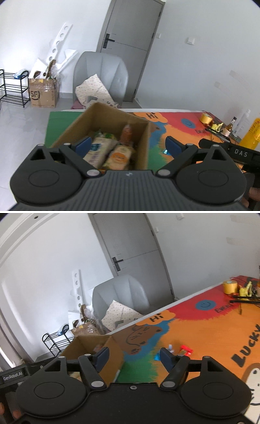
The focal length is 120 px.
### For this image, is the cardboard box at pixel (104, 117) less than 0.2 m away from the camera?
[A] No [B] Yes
[A]

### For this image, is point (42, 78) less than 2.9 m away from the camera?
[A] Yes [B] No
[A]

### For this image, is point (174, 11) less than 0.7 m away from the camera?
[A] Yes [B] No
[B]

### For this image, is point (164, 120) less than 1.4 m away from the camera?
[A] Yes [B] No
[A]

